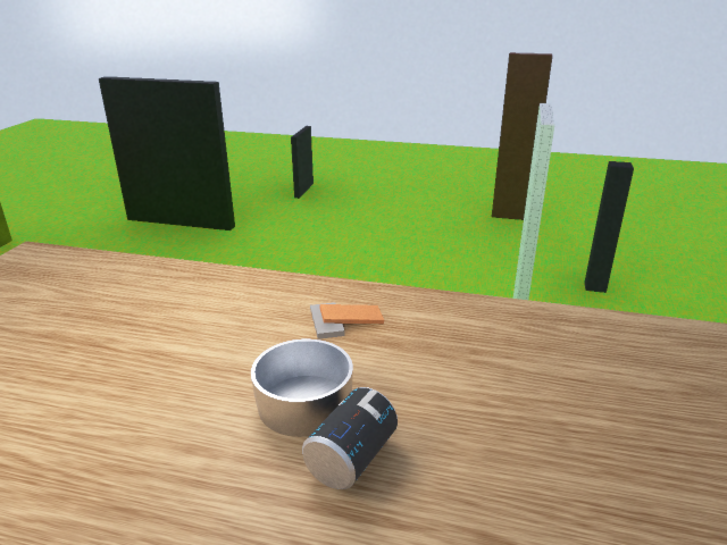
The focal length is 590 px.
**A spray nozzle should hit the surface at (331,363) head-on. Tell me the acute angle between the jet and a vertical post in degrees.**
roughly 87 deg

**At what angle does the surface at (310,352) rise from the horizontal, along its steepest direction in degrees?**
roughly 88 deg

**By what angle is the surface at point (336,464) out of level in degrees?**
roughly 90 deg

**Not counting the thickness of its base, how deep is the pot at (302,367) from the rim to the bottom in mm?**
roughly 60 mm

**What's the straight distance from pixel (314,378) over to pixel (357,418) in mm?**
roughly 189 mm

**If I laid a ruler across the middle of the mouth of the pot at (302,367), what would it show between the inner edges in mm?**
roughly 127 mm

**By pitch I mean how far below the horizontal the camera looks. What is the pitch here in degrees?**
roughly 28 deg

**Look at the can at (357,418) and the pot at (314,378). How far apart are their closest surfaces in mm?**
roughly 6 mm

